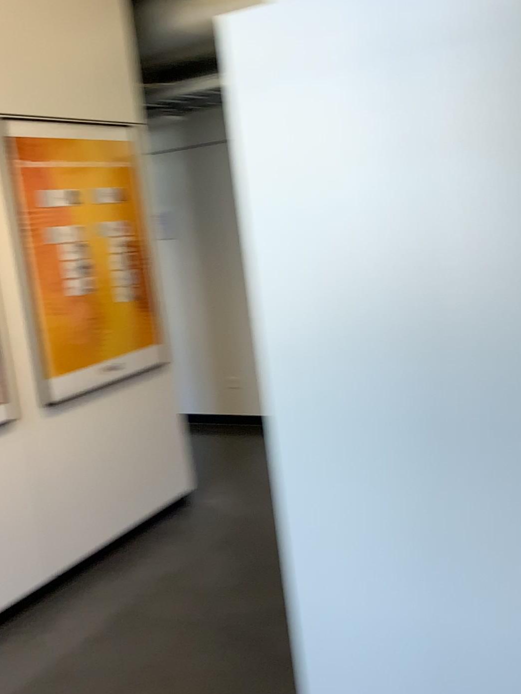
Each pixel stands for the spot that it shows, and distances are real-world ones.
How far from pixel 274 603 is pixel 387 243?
2.50 m

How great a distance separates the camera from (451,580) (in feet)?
3.87

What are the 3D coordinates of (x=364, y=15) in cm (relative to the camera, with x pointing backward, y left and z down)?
(-108, -14, -45)

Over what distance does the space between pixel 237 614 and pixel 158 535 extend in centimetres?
96

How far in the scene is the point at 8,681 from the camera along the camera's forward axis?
9.76 ft

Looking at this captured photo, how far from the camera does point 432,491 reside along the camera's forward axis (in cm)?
116

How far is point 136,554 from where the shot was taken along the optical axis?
12.9 ft

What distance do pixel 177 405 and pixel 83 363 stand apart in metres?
0.77

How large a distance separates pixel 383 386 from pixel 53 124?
2.89 meters

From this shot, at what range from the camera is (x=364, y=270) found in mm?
1148

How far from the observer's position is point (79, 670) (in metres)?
2.99

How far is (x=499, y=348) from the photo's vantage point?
108cm

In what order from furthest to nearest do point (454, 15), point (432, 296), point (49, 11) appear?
point (49, 11) > point (432, 296) > point (454, 15)

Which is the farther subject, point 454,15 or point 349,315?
point 349,315

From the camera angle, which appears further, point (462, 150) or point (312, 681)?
point (312, 681)

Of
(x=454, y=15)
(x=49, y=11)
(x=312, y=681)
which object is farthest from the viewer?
(x=49, y=11)

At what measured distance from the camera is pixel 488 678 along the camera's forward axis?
1.19 m

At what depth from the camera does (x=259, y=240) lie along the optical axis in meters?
1.25

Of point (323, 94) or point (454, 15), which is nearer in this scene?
point (454, 15)

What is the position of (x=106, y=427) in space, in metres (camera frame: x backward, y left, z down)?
(-3.93, 0.75, 0.39)

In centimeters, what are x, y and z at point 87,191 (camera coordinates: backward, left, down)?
(-380, 83, -74)

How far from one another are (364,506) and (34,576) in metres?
2.69

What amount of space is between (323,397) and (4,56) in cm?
279
